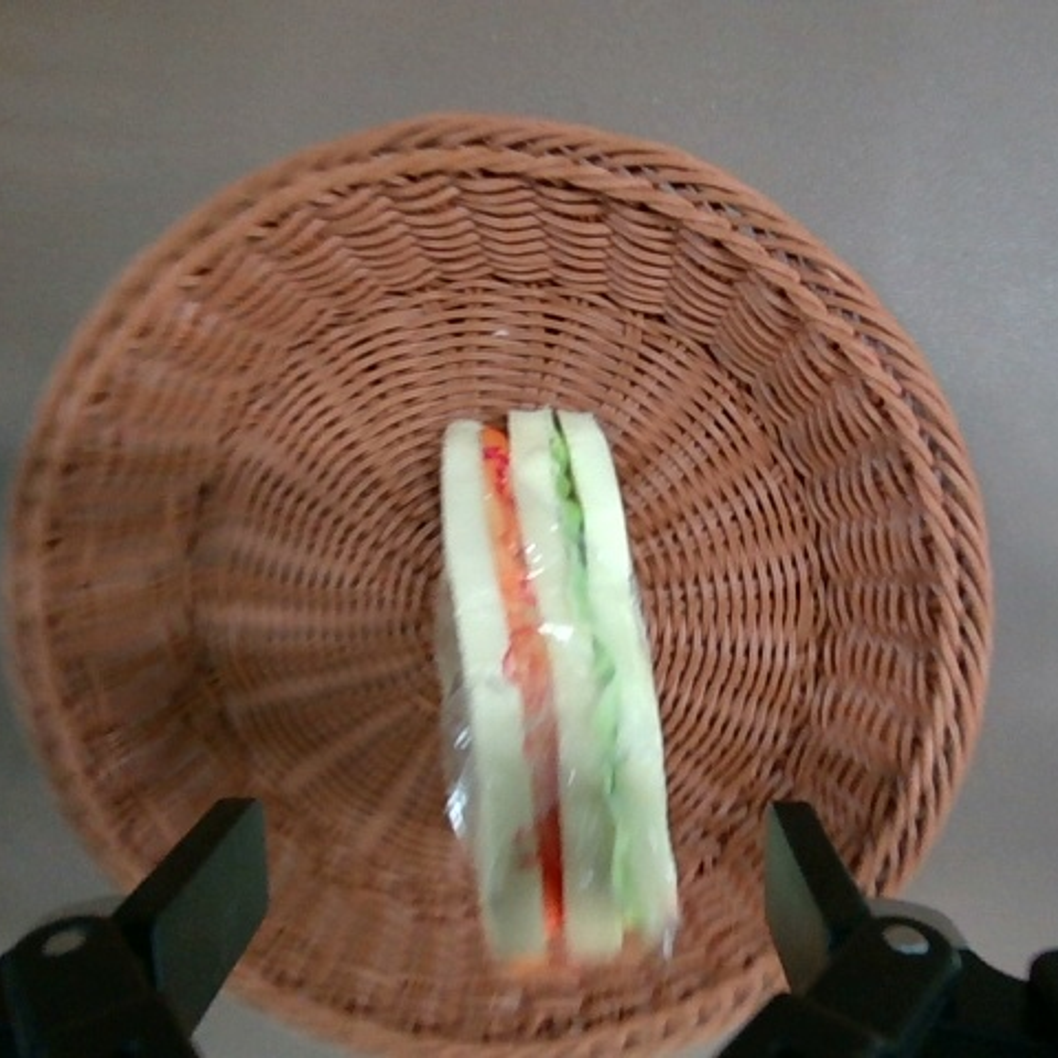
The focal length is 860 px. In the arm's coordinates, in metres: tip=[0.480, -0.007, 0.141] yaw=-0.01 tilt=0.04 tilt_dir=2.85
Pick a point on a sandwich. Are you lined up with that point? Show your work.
Sandwich: at (552, 699)
Going straight down, the gripper lands at: (541, 731)
Gap right in the image ≈ 0.002 m
Gap up in the image ≈ 0.007 m
Image right, in the arm's axes = (cos(yaw), sin(yaw)) = (cos(-0.01), sin(-0.01)) = (1.000, -0.010)
Image up, in the arm's axes = (-sin(yaw), cos(yaw)) = (0.010, 1.000)
Move = gap right * image right + gap up * image up = 0.002 * (1.000, -0.010) + 0.007 * (0.010, 1.000) = (0.002, 0.007) m
New position = tip + move = (0.480, -0.007) + (0.002, 0.007) = (0.482, 0.000) m
Distance to move = sqrt(0.002^2 + 0.007^2) = 0.007 m
Lined up (within 0.02 m)? 0.007 < 0.02, so yes
